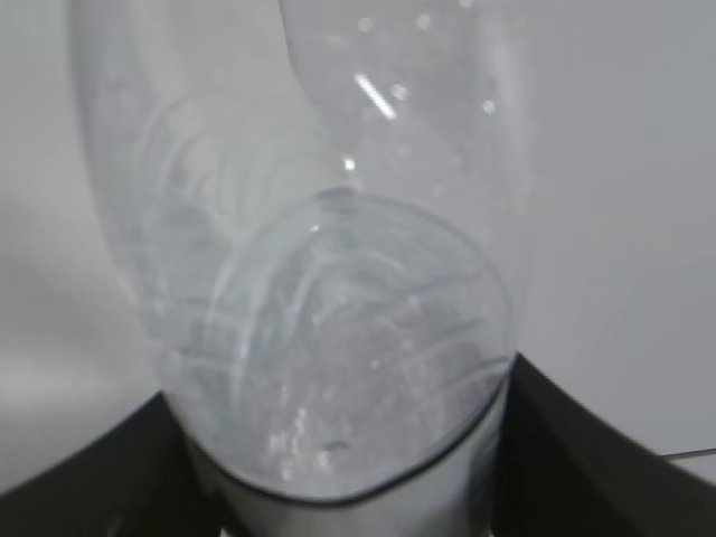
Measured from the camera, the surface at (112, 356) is 20.9 cm away.
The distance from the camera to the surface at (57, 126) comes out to 21.7 cm.
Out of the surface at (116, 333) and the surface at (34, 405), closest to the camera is the surface at (34, 405).
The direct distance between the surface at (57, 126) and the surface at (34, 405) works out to 10.6 cm.
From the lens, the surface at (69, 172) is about 21.5 cm away.
